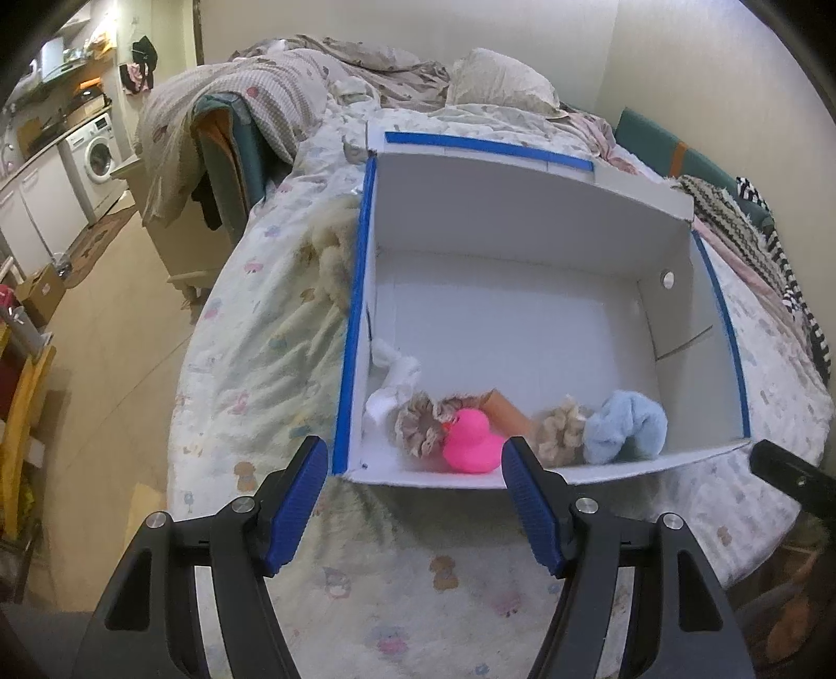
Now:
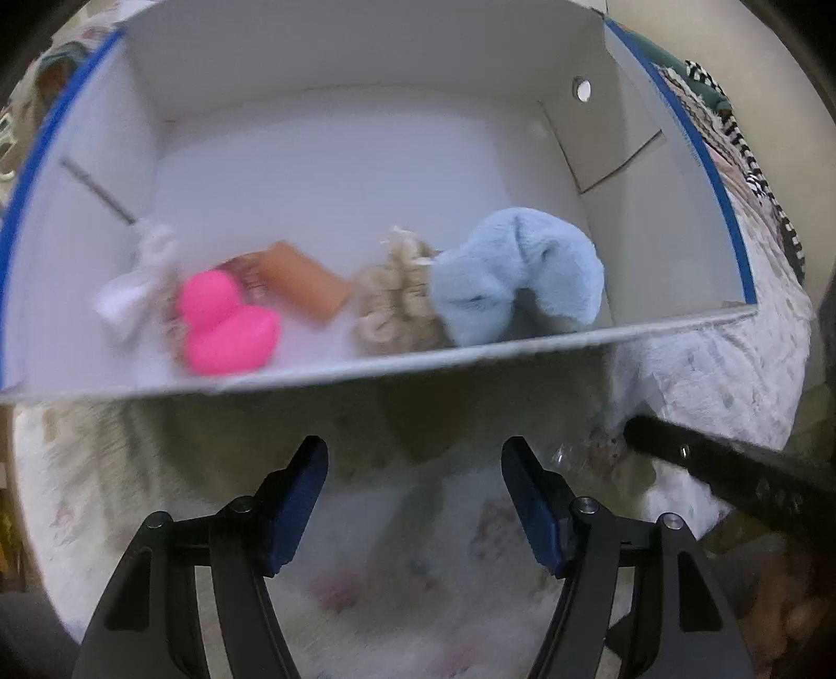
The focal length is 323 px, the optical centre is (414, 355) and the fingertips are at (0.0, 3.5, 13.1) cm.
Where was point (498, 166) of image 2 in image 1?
[611, 342]
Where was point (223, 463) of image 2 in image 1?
[443, 524]
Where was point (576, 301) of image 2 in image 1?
[654, 446]
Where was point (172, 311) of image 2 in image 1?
[416, 422]
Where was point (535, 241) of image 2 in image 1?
[640, 415]
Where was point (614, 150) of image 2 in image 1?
[681, 331]
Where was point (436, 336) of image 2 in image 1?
[574, 456]
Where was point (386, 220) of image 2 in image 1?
[546, 377]
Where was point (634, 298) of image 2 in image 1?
[680, 433]
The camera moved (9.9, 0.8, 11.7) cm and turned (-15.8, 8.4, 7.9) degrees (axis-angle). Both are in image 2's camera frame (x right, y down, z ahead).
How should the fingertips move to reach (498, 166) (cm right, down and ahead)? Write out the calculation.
In image 1: (611, 342)
Lens distortion: too large to triangulate
Depth by eye ≈ 19.6 cm
Right of the camera ≈ 6.0 cm
Down from the camera ≈ -13.5 cm
Offset = (right, down, depth) - fingertips = (6.0, -13.5, 19.6) - (0.0, 3.5, 13.1) = (6.0, -17.0, 6.5) cm
If I closed now, would that point be between the fingertips? no
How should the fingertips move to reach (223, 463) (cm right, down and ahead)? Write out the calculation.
In image 1: (443, 524)
Lens distortion: too large to triangulate
Depth by eye ≈ 13.4 cm
Right of the camera ≈ -9.5 cm
Down from the camera ≈ 5.4 cm
Offset = (right, down, depth) - fingertips = (-9.5, 5.4, 13.4) - (0.0, 3.5, 13.1) = (-9.5, 1.9, 0.3) cm
If I closed now, would that point be between the fingertips? no
